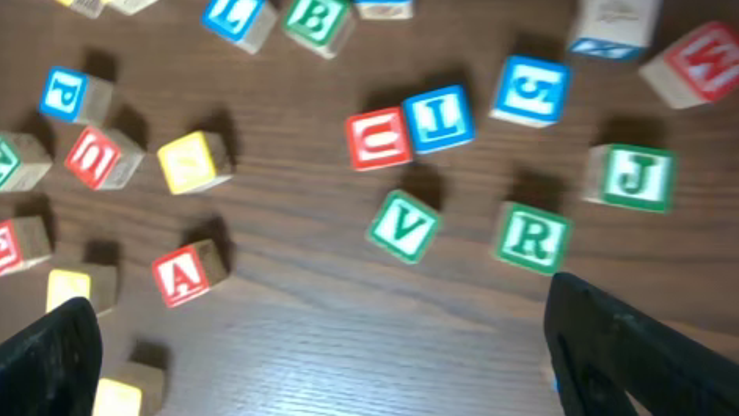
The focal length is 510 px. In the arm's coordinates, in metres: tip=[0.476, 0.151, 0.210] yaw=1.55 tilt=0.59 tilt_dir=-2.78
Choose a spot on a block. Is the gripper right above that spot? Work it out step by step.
Block: pixel (708, 63)
Where the gripper would land: (391, 249)
Offset right in the picture: about 0.152 m
Offset up in the picture: about 0.092 m
Picture right, in the arm's axes = (cos(yaw), sin(yaw)) = (cos(1.55), sin(1.55)) = (0.021, 1.000)
Picture up, in the arm's axes = (-sin(yaw), cos(yaw)) = (-1.000, 0.021)
Move = offset right * picture right + offset up * picture up = 0.152 * (0.021, 1.000) + 0.092 * (-1.000, 0.021) = (-0.089, 0.154) m
Target = tip + move = (0.476, 0.151) + (-0.089, 0.154) = (0.387, 0.305) m
Length of the move = sqrt((-0.089)^2 + 0.154^2) = 0.178 m
Lined up (within 0.02 m)? 0.178 >= 0.02, so no
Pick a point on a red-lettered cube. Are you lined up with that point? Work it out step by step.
Red-lettered cube: pixel (377, 129)
Where the gripper would land: (391, 249)
Offset right in the picture: about -0.007 m
Offset up in the picture: about 0.065 m
Picture right, in the arm's axes = (cos(yaw), sin(yaw)) = (cos(1.55), sin(1.55)) = (0.021, 1.000)
Picture up, in the arm's axes = (-sin(yaw), cos(yaw)) = (-1.000, 0.021)
Move = offset right * picture right + offset up * picture up = -0.007 * (0.021, 1.000) + 0.065 * (-1.000, 0.021) = (-0.065, -0.006) m
Target = tip + move = (0.476, 0.151) + (-0.065, -0.006) = (0.411, 0.145) m
Length of the move = sqrt((-0.065)^2 + (-0.006)^2) = 0.065 m
Lined up (within 0.02 m)? 0.065 >= 0.02, so no
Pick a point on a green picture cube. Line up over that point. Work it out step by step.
Green picture cube: pixel (534, 231)
Where the gripper would land: (391, 249)
Offset right in the picture: about 0.072 m
Offset up in the picture: about 0.010 m
Picture right, in the arm's axes = (cos(yaw), sin(yaw)) = (cos(1.55), sin(1.55)) = (0.021, 1.000)
Picture up, in the arm's axes = (-sin(yaw), cos(yaw)) = (-1.000, 0.021)
Move = offset right * picture right + offset up * picture up = 0.072 * (0.021, 1.000) + 0.010 * (-1.000, 0.021) = (-0.008, 0.072) m
Target = tip + move = (0.476, 0.151) + (-0.008, 0.072) = (0.468, 0.223) m
Length of the move = sqrt((-0.008)^2 + 0.072^2) = 0.072 m
Already lined up (within 0.02 m)? 0.072 >= 0.02, so no
